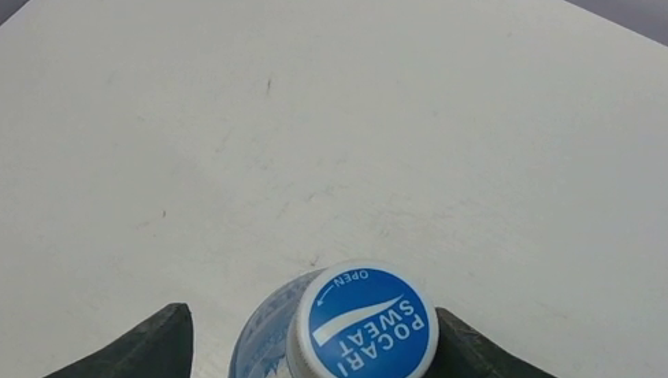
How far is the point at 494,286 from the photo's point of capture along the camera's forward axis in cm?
34.7

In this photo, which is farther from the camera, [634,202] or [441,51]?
[441,51]

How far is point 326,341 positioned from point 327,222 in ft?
0.81

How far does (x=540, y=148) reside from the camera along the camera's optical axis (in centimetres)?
39.7

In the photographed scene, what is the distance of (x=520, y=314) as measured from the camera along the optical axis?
33.9cm

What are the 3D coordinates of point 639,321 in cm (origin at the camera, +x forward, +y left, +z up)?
(34.0, -17.6, -7.6)

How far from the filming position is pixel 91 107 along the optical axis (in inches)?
15.67

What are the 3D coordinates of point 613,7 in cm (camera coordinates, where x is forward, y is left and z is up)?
(45.9, -20.8, 13.4)

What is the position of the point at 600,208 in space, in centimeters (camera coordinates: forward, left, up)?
(37.6, -16.7, -1.3)

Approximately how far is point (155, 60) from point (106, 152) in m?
0.08

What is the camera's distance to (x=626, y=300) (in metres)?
0.35

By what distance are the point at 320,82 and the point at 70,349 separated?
23.3cm

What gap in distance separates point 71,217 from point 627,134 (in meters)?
0.36

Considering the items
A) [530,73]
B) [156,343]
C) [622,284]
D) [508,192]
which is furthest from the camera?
[530,73]

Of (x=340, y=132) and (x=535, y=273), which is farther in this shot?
(x=340, y=132)

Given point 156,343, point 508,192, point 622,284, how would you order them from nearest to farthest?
point 156,343 → point 622,284 → point 508,192

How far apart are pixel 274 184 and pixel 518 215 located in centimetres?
15.2

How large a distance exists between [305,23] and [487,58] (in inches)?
5.21

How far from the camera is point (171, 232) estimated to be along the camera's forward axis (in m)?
0.35

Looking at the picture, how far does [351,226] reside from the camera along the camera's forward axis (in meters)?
0.36

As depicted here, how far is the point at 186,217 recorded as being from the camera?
36.1 centimetres

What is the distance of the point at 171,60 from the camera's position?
42.1cm

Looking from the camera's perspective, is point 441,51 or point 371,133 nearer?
point 371,133
